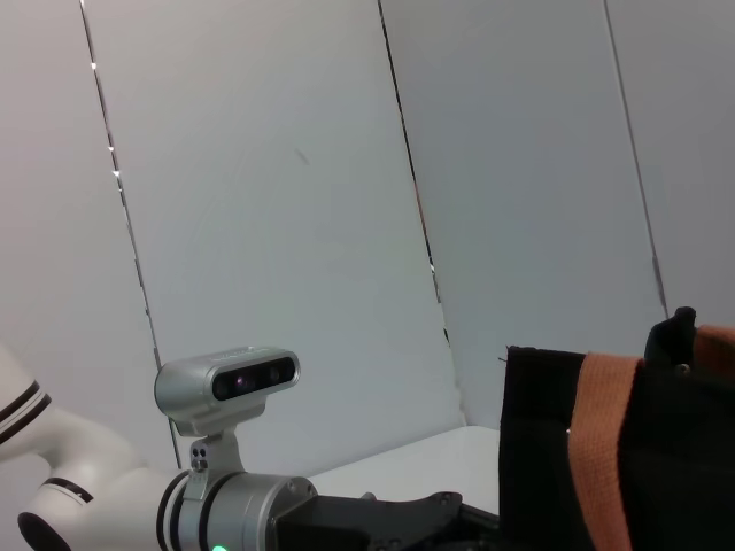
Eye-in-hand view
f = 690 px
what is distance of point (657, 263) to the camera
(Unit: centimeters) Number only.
71
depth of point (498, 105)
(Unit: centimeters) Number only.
86
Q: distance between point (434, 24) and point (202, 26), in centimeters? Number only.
31
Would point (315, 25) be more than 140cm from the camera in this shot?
nope
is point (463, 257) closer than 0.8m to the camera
nope
